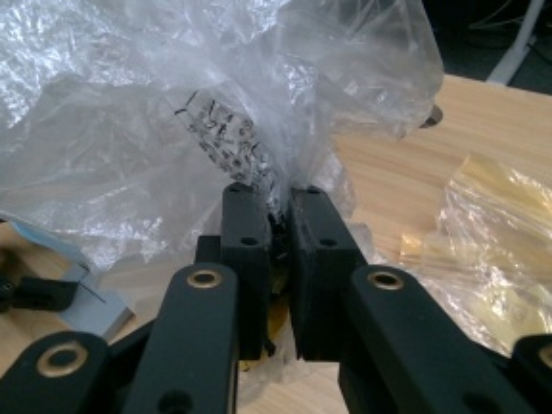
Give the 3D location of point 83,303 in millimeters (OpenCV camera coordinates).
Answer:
(-142, 72, 295)

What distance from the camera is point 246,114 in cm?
10.7

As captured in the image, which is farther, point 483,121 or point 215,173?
point 483,121

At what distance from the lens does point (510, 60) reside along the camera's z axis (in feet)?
5.205

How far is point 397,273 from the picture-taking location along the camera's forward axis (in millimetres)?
77

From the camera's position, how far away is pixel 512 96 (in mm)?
451

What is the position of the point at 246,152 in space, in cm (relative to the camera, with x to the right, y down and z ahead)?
(-0.8, -1.4, 10.7)

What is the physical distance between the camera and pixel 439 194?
366mm

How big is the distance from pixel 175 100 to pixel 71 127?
0.031 meters

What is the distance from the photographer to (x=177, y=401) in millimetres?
50

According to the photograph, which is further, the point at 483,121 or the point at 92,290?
the point at 483,121

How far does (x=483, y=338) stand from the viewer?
0.280 m

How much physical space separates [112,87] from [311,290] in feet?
0.248

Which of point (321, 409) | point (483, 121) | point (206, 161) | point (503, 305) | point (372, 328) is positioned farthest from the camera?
point (483, 121)

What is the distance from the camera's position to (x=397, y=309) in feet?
0.221

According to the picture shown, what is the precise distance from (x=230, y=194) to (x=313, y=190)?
2.1 cm

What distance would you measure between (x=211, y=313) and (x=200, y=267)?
0.013m
